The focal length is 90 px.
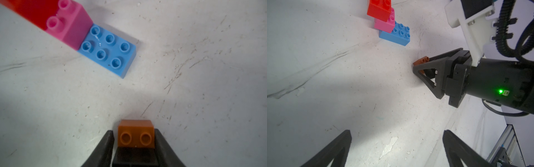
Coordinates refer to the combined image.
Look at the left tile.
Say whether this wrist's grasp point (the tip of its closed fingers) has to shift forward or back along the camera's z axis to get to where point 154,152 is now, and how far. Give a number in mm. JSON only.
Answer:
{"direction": "back", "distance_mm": 18}

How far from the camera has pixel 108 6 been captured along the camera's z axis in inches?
4.55

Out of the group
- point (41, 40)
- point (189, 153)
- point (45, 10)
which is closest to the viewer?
point (45, 10)

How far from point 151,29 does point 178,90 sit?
71 millimetres

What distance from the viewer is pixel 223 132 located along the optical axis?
0.312 feet

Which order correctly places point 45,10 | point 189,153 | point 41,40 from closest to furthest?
1. point 45,10
2. point 189,153
3. point 41,40

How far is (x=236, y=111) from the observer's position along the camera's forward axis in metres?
0.096

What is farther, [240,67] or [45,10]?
[240,67]

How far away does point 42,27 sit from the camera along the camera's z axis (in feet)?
0.229

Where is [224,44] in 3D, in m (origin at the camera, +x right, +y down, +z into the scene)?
(0.103, -0.039, 0.104)

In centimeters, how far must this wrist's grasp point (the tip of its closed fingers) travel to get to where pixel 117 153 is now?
2.4

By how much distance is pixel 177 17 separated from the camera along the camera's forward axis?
0.110 meters

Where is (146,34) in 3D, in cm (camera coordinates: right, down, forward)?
(1.7, -5.1, 10.9)

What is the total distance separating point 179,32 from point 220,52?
4.8cm

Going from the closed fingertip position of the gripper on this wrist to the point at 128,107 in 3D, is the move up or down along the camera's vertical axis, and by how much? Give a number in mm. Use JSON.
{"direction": "up", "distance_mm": 24}

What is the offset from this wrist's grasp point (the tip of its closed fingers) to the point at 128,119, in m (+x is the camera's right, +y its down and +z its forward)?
(-0.004, -0.013, 0.006)

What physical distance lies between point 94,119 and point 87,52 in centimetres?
6.6

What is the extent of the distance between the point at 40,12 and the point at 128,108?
10.1 cm

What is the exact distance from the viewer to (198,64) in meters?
0.103

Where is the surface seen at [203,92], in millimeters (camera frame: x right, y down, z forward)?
(76, 10, 100)

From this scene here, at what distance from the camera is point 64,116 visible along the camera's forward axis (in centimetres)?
10.5

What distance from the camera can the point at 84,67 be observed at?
0.109 meters

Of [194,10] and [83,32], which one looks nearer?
[83,32]

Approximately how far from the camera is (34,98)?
0.108 metres

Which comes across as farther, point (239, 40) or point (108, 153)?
point (239, 40)

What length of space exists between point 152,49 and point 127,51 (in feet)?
0.122

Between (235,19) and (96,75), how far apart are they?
168 millimetres
